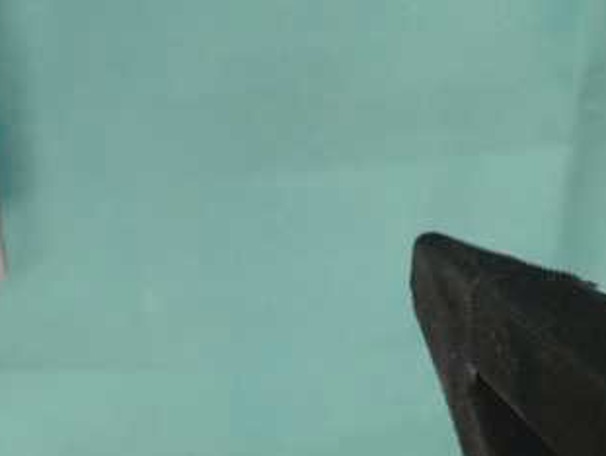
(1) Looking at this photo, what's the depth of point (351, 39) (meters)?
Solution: 0.373m.
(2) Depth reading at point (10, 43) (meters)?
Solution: 0.354m.
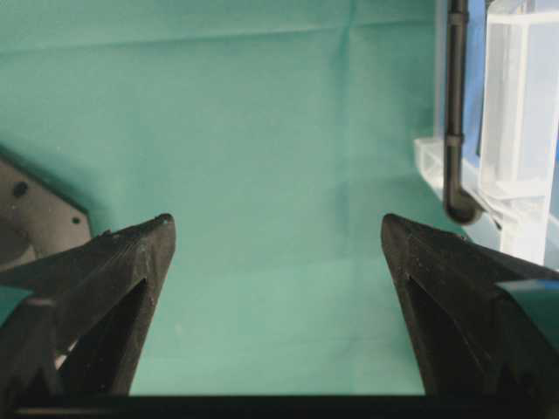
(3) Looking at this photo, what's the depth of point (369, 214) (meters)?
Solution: 0.408m.
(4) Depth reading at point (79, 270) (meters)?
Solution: 0.112m.
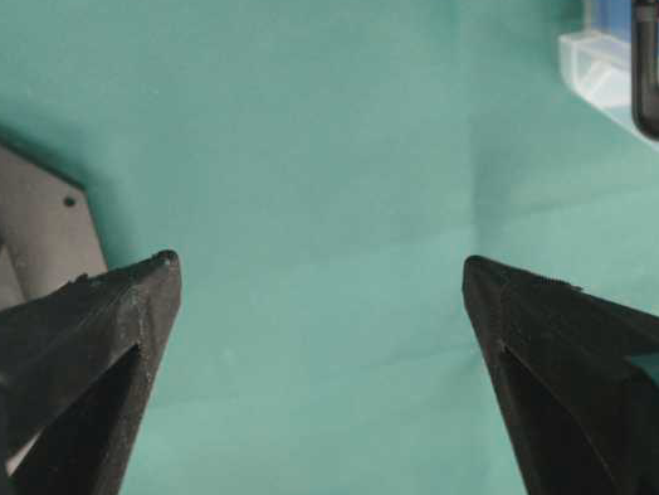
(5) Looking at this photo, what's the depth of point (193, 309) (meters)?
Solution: 0.407m.
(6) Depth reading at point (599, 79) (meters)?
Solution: 0.363m.
